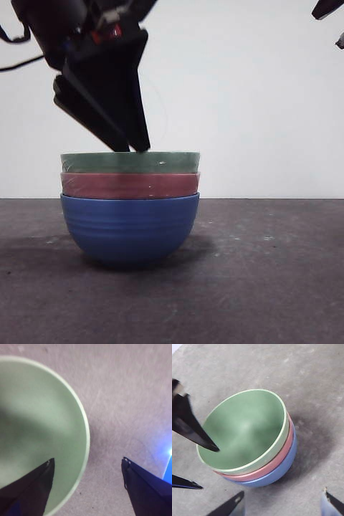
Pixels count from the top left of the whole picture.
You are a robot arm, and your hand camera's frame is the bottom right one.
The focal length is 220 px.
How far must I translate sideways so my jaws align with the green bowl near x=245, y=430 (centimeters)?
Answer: 6.9 left
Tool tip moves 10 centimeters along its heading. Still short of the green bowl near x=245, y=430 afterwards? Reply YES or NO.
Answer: YES
